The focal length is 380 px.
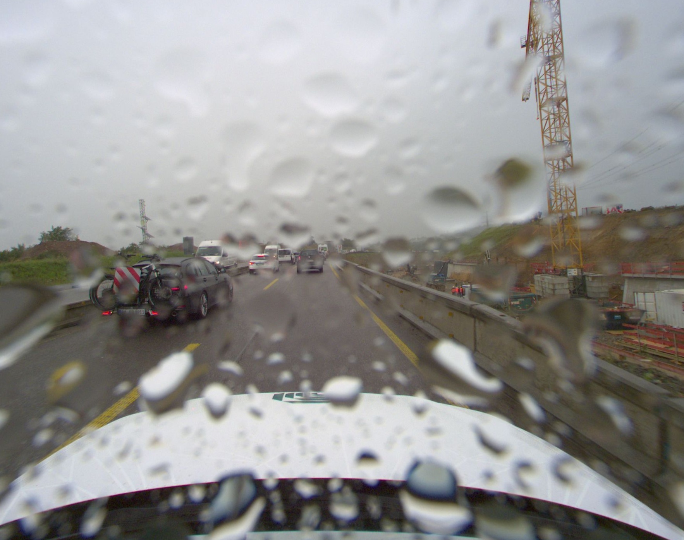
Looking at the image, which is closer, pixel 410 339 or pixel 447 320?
pixel 447 320

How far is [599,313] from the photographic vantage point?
30579 millimetres

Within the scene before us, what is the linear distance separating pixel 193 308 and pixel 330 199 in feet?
80.8

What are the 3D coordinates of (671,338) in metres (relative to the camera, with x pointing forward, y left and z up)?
(24.49, -18.79, -3.81)

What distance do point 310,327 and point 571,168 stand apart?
36141 mm

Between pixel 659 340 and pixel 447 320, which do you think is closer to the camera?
pixel 447 320

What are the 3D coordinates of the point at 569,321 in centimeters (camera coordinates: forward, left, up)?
(3323, -1809, -405)

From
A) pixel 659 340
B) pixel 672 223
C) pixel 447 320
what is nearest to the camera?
pixel 447 320

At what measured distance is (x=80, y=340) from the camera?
19.8 ft

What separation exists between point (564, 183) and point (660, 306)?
1182cm

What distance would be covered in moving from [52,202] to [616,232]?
96.0 meters

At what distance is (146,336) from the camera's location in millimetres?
6471

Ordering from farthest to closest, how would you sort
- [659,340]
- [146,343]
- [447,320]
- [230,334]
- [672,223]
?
[672,223]
[659,340]
[230,334]
[146,343]
[447,320]

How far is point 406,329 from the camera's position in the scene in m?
7.38

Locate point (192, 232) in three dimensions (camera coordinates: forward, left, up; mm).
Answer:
(6857, 2886, 712)

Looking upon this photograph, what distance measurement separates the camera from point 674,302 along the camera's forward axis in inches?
1186

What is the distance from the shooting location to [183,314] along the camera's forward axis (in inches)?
269

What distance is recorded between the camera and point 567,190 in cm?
3653

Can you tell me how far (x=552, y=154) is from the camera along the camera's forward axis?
121 feet

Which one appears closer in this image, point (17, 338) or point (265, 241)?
point (17, 338)

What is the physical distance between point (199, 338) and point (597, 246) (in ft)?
301

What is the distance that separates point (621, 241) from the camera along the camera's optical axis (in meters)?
79.6

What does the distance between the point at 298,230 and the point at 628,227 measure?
3185 inches
